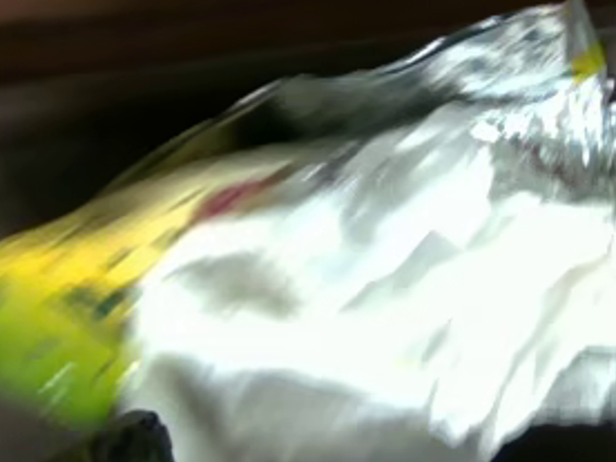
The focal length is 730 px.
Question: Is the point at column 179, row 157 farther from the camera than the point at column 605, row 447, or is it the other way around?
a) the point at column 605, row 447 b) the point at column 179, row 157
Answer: a) the point at column 605, row 447

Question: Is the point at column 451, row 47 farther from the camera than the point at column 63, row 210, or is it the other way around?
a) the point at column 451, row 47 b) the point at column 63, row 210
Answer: b) the point at column 63, row 210

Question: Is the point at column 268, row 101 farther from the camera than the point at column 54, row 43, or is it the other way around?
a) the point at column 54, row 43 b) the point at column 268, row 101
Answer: a) the point at column 54, row 43

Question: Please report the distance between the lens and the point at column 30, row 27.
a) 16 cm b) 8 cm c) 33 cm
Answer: a) 16 cm

